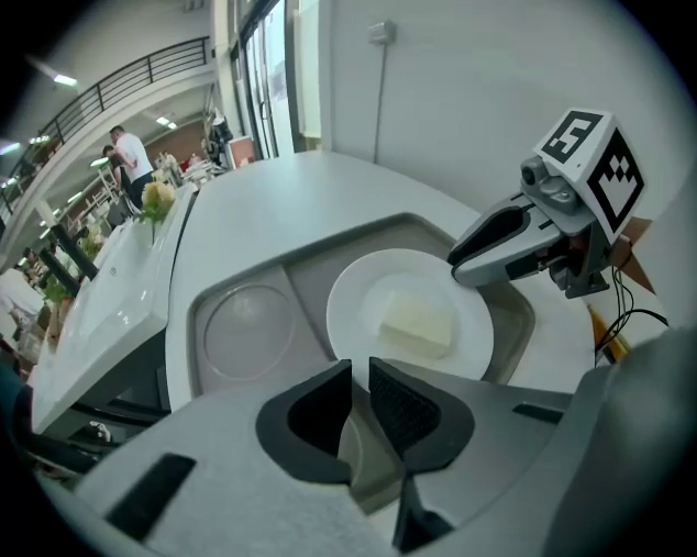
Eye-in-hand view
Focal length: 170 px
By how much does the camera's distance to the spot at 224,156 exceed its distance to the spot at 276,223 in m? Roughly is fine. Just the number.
2.10
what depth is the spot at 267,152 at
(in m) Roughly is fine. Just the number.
1.98
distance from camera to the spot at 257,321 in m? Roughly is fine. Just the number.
0.14
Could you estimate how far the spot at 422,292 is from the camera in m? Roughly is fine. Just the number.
0.15
